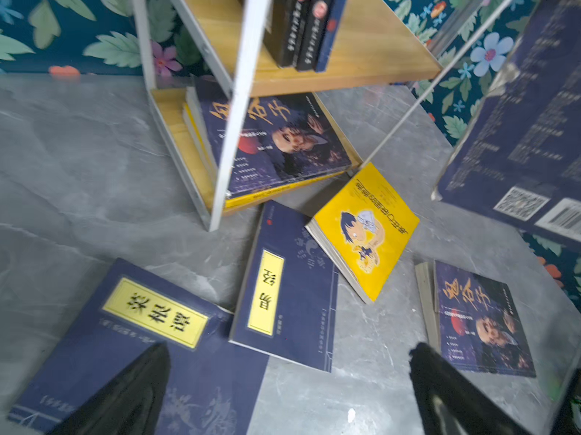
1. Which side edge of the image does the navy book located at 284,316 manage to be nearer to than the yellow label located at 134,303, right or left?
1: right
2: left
1
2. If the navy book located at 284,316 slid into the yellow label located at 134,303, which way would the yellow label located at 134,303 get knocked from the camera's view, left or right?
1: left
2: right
1
